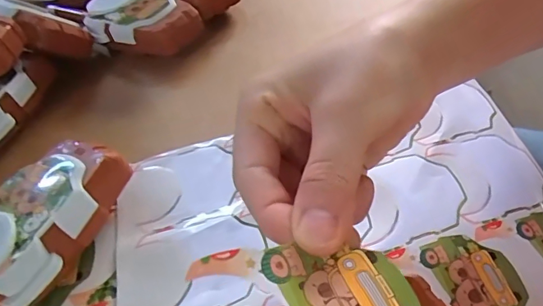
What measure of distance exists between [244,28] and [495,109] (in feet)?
0.750

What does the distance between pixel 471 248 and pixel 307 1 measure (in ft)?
0.977

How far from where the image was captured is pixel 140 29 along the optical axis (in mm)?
380

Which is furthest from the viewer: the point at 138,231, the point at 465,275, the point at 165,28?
the point at 165,28

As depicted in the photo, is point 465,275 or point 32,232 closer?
point 465,275

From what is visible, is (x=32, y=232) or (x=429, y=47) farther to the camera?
(x=32, y=232)

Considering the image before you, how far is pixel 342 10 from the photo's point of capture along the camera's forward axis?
1.377 feet

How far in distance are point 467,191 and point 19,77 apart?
0.333m

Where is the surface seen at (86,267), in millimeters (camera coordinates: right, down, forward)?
(-103, 65, 267)

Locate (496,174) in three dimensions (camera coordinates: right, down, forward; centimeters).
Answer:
(13.9, 1.3, 26.1)

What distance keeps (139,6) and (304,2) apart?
15.2 centimetres

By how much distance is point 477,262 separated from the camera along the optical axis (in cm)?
22.3

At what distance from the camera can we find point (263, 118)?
0.185m

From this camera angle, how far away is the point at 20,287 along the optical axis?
0.239 m

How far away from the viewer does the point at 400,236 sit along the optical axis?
0.238m

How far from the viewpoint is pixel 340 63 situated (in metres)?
0.182

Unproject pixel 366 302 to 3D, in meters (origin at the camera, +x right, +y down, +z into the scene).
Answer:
(0.031, 0.048, 0.141)

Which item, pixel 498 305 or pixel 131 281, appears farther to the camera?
pixel 131 281

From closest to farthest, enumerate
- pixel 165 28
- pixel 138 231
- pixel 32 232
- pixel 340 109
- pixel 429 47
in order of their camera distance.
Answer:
1. pixel 340 109
2. pixel 429 47
3. pixel 32 232
4. pixel 138 231
5. pixel 165 28

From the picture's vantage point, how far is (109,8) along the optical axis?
0.404m

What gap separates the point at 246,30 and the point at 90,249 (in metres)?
0.232

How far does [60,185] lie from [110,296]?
2.65 inches

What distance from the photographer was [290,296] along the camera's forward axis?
0.461 ft
